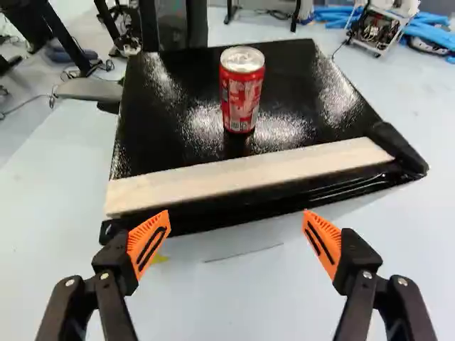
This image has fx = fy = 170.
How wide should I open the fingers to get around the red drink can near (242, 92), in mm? About 55 millimetres, judging by the image.
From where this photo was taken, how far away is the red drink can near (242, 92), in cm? Approximately 21.6 centimetres.
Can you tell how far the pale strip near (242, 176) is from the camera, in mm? That's 246 millimetres.
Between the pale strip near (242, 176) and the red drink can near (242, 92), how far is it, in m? My estimate is 0.111 metres.
